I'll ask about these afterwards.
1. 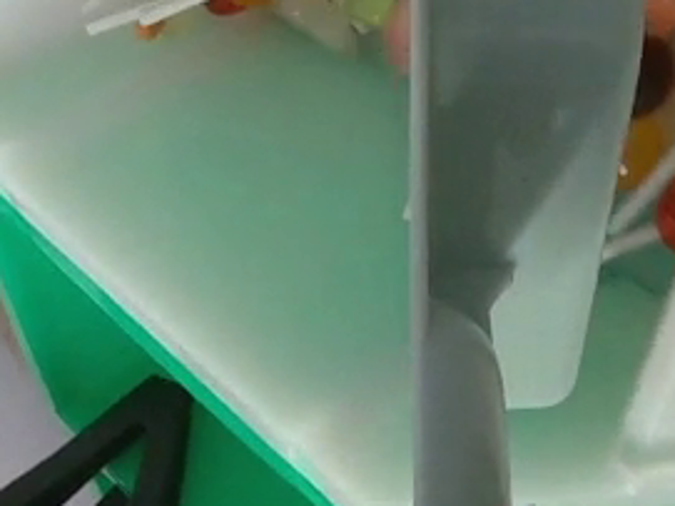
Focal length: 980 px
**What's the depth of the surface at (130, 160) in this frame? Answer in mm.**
193 millimetres

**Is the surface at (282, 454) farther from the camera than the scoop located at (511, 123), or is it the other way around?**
the surface at (282, 454)

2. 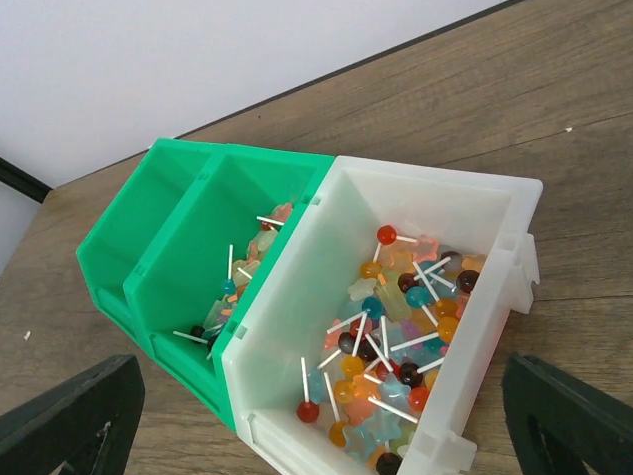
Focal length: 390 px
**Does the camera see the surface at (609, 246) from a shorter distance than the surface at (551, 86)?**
yes

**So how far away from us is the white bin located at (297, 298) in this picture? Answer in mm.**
235 millimetres

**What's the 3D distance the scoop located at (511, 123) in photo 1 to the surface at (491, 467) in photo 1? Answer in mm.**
37 millimetres

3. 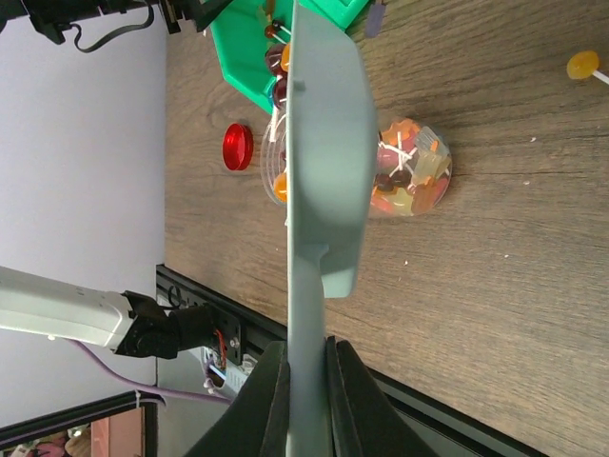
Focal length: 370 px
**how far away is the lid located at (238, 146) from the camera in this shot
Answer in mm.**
527 millimetres

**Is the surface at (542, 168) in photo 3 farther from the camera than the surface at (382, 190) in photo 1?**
yes

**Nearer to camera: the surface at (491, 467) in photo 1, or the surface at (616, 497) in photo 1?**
the surface at (491, 467) in photo 1

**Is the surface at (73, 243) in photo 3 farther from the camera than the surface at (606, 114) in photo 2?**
yes

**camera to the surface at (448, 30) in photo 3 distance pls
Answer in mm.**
274 millimetres

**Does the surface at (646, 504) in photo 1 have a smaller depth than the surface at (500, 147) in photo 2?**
yes

